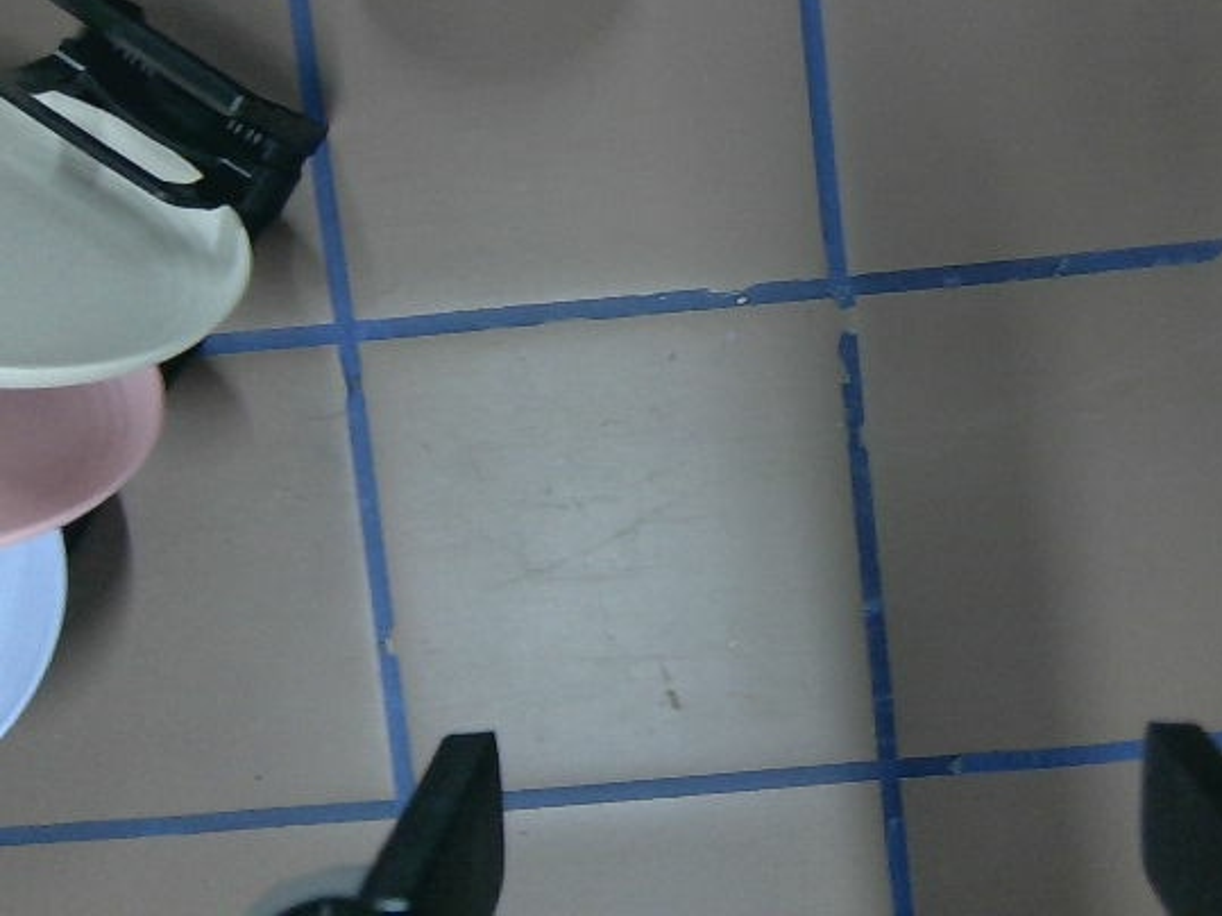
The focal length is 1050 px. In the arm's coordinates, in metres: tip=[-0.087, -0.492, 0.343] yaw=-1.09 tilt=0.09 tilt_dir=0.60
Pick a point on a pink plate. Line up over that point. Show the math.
Pink plate: pixel (73, 440)
Spot straight below the gripper: (771, 473)
Offset right in the picture ≈ -0.296 m
Offset up in the picture ≈ 0.028 m
Picture right, in the arm's axes = (cos(yaw), sin(yaw)) = (cos(-1.09), sin(-1.09)) = (0.462, -0.887)
Picture up, in the arm's axes = (-sin(yaw), cos(yaw)) = (0.887, 0.462)
Move = offset right * picture right + offset up * picture up = -0.296 * (0.462, -0.887) + 0.028 * (0.887, 0.462) = (-0.112, 0.275) m
Target = tip + move = (-0.087, -0.492) + (-0.112, 0.275) = (-0.199, -0.217) m
Length of the move = sqrt((-0.112)^2 + 0.275^2) = 0.297 m
Already lined up (within 0.02 m)? 0.297 >= 0.02, so no
